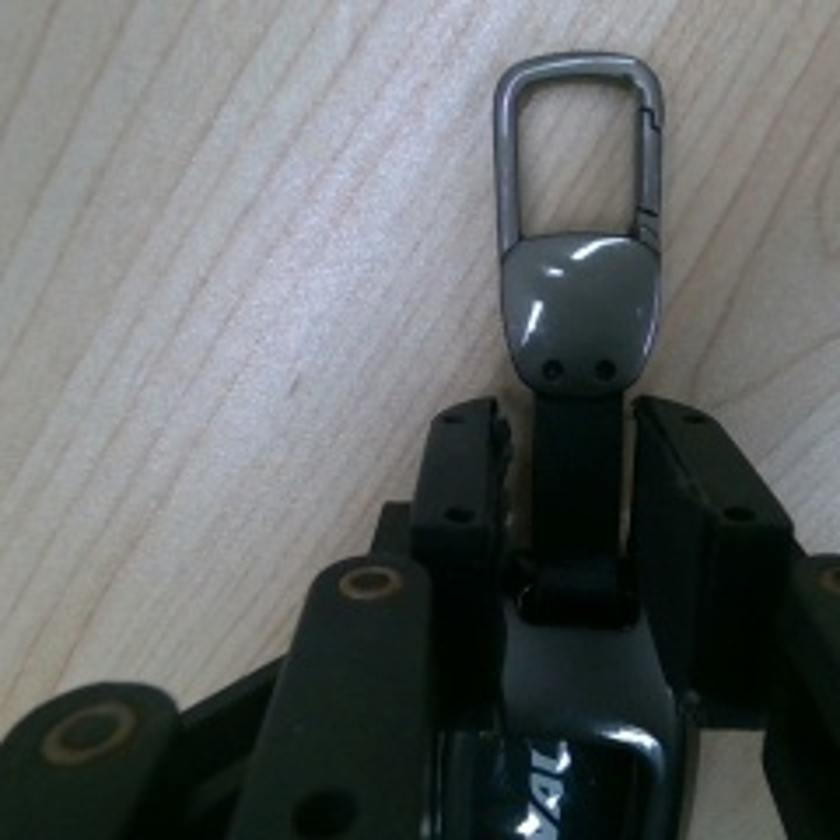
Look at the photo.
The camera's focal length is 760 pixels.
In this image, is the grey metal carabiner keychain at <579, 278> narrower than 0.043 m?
Yes

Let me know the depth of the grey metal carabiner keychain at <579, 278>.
84 mm

